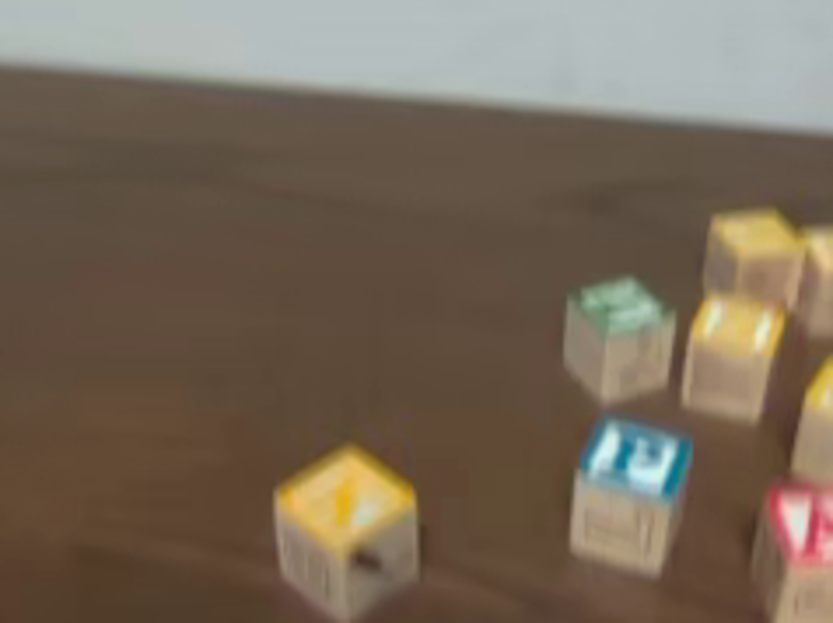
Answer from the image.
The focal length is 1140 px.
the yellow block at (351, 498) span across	3 centimetres
